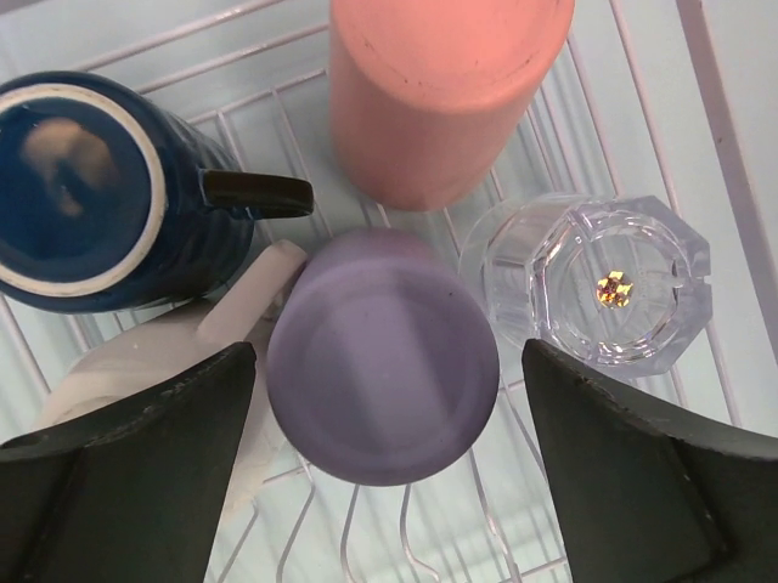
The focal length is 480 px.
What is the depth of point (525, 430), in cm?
28.7
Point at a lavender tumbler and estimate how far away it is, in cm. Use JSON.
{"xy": [384, 364], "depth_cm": 12.1}
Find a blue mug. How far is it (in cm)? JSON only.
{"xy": [128, 211], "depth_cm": 16.1}
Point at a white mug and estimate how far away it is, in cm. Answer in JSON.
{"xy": [154, 351], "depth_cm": 14.7}
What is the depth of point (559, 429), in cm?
11.5
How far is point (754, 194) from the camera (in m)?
0.283
